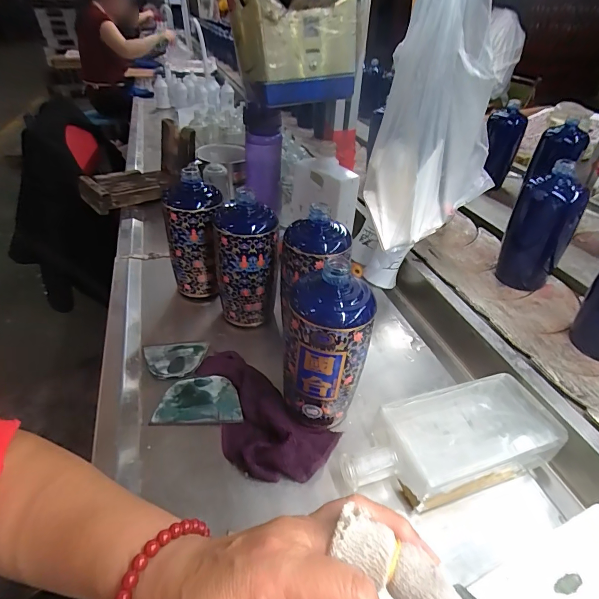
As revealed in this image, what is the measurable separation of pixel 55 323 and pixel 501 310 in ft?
5.113

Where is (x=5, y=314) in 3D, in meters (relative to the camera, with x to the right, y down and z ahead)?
(-1.208, 0.062, 1.538)

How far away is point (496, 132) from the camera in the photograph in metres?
0.863

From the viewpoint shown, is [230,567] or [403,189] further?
[403,189]

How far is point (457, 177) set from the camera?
47.0cm

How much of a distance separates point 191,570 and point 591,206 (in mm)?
1015

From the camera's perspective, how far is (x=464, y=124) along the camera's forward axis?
410mm

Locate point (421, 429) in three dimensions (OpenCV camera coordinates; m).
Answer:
(0.118, 0.127, 0.371)

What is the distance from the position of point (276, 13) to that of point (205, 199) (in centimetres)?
25.7

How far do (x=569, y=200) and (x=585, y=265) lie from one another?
0.180 metres

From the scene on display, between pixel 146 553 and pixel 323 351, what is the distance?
18.9 centimetres

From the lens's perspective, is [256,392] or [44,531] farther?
[256,392]

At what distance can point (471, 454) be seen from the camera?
0.358 meters

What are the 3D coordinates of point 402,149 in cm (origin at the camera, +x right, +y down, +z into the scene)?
(11.1, -16.2, 39.8)

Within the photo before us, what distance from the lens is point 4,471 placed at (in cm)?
26.7

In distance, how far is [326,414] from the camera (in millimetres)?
394

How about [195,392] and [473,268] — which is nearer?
[195,392]

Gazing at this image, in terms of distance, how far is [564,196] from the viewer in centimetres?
50.8

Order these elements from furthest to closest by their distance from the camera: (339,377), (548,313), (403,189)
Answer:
(548,313) > (403,189) > (339,377)

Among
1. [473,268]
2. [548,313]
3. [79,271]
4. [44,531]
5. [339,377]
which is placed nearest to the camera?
[44,531]

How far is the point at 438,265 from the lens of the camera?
613 mm

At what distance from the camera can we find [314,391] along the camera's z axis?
0.369m

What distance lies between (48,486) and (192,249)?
12.96 inches
